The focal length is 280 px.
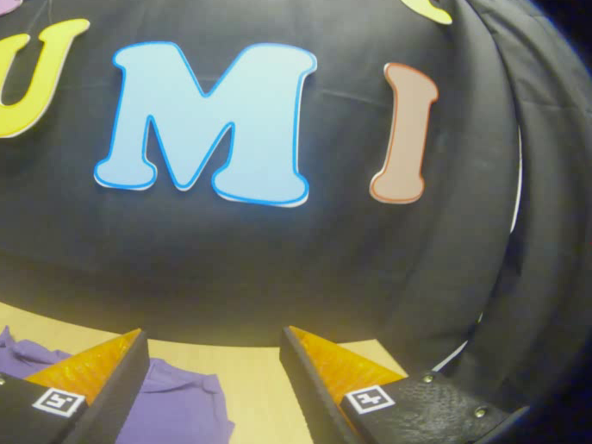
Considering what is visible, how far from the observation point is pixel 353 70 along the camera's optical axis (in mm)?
416

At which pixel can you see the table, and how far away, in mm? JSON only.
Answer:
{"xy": [256, 380], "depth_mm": 424}

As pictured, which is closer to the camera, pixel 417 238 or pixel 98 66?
pixel 98 66

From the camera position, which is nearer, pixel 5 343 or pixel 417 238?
pixel 5 343

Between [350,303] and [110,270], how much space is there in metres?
0.474

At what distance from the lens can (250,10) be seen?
1.166ft

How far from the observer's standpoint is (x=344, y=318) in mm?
568

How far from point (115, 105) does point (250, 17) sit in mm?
299

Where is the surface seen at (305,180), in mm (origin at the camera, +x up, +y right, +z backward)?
(73, 17, -434)

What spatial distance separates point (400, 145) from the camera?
0.472 metres

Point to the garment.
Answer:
(178, 432)

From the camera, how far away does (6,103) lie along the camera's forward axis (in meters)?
0.250

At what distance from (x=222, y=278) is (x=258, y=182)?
19.6 centimetres

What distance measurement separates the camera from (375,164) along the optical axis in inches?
18.50

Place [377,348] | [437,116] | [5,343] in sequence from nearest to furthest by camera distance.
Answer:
1. [5,343]
2. [437,116]
3. [377,348]

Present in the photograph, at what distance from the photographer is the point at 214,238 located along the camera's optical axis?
0.428m

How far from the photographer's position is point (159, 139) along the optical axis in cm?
36.7

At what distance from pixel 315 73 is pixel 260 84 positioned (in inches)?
3.87

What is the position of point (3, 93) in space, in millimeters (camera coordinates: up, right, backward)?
(293, -526, -241)
